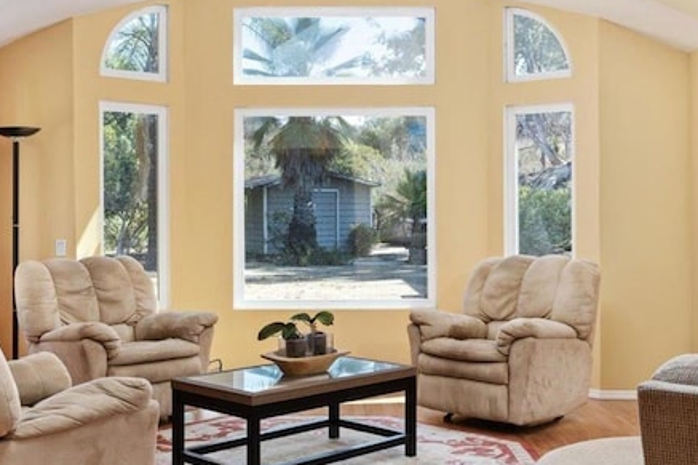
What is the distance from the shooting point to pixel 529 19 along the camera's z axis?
24.7ft

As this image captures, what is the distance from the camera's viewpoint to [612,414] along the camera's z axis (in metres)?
6.67

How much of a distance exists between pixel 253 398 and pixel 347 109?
3.52 metres

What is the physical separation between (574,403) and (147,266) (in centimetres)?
331

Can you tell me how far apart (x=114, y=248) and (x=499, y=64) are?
127 inches

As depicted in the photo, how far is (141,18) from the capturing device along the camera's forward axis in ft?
24.5

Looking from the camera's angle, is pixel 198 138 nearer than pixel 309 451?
No

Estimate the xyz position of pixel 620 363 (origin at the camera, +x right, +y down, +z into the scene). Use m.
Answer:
(1.93, 0.93, 7.20)

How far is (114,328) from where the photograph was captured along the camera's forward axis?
6642 mm

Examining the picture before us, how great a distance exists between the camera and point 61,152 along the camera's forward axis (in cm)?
711

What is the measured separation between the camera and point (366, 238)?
7.80 m

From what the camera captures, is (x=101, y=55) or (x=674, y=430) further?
(x=101, y=55)

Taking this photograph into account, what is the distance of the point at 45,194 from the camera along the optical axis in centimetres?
713

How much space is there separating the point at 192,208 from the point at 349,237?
4.06 feet

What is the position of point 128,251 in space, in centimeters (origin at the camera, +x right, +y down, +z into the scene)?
(-166, 14, 747)

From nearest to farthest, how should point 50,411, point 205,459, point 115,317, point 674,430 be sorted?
point 674,430 < point 50,411 < point 205,459 < point 115,317

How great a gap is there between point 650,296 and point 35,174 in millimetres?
4487

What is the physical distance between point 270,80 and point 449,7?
1.48 m

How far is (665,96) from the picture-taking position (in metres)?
7.13

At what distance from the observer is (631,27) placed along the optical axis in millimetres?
7064

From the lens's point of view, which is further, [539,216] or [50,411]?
[539,216]

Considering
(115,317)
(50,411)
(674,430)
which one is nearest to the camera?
(674,430)

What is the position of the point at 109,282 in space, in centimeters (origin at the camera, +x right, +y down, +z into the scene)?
(-163, 34, 675)
